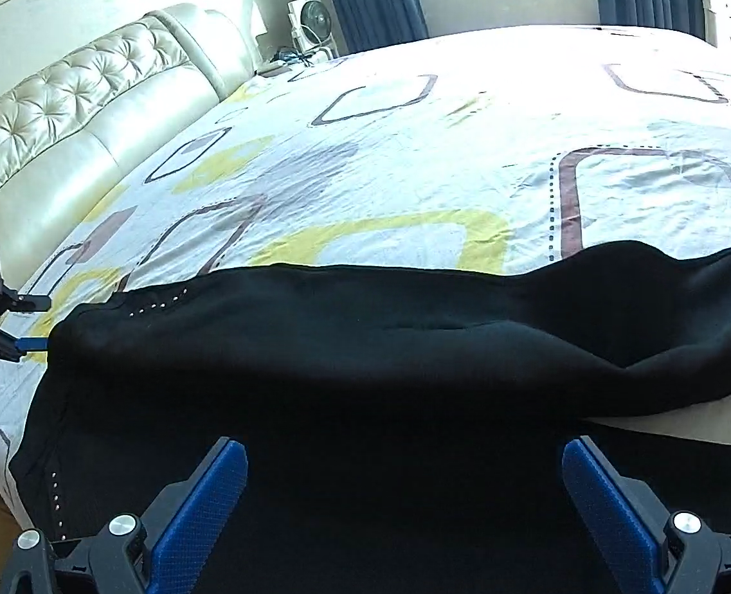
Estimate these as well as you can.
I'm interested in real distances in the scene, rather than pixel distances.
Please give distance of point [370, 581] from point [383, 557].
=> 14mm.
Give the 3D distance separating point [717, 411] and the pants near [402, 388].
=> 173mm.
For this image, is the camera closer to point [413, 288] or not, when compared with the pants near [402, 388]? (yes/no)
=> No.
